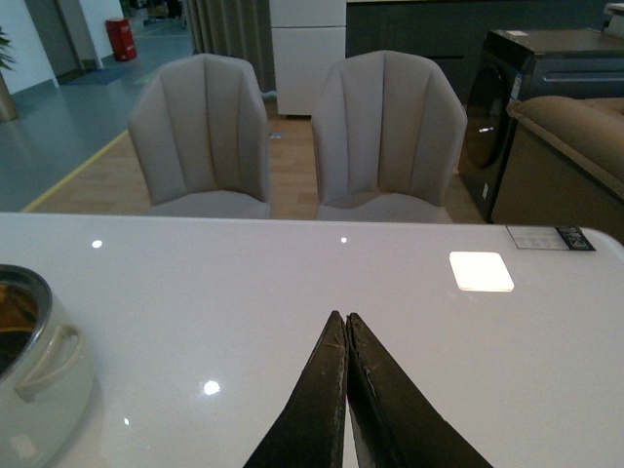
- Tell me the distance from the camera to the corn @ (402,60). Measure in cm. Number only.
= Corn not found
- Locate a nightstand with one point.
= Nightstand not visible
